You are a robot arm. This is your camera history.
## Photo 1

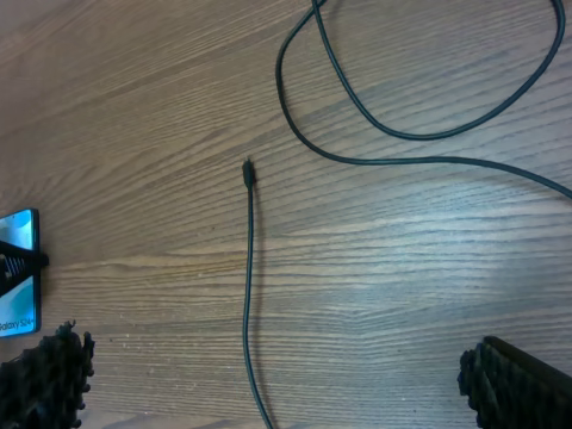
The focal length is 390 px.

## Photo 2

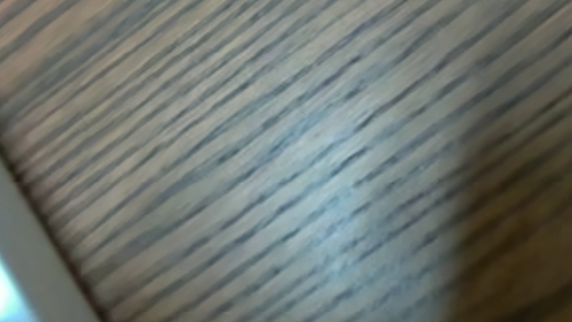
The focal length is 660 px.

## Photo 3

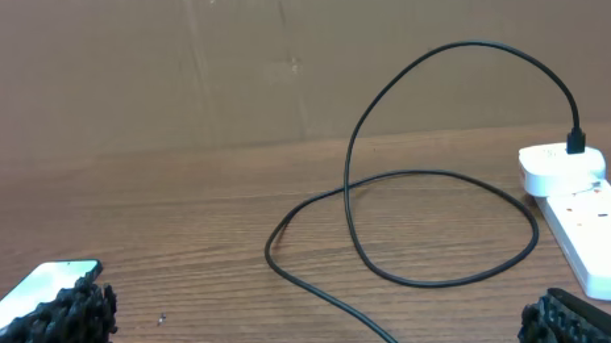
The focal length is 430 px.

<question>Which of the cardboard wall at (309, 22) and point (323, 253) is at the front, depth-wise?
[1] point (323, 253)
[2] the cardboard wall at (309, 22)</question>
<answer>1</answer>
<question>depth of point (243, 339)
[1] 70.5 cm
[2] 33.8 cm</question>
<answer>2</answer>
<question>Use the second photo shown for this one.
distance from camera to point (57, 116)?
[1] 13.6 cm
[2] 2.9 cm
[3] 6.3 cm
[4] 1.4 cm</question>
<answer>1</answer>
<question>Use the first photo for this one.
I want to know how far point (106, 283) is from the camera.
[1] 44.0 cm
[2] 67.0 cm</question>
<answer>1</answer>
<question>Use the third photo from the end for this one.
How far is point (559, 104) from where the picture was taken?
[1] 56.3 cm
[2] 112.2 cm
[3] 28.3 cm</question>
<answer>3</answer>
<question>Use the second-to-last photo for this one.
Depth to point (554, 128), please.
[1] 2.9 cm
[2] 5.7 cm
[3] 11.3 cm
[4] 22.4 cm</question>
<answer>3</answer>
